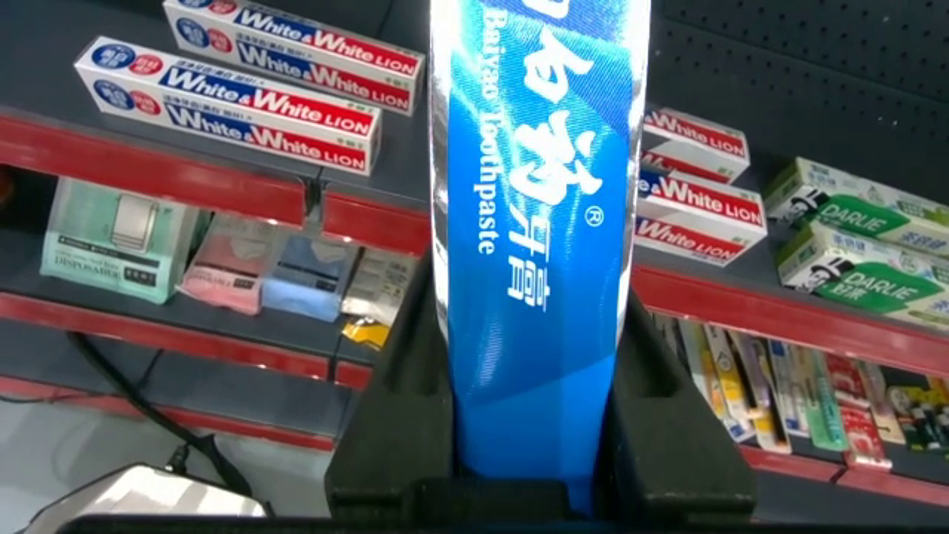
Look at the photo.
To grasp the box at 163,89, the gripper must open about 0.054 meters.
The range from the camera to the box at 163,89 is 0.358 meters.
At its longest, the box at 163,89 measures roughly 0.219 meters.
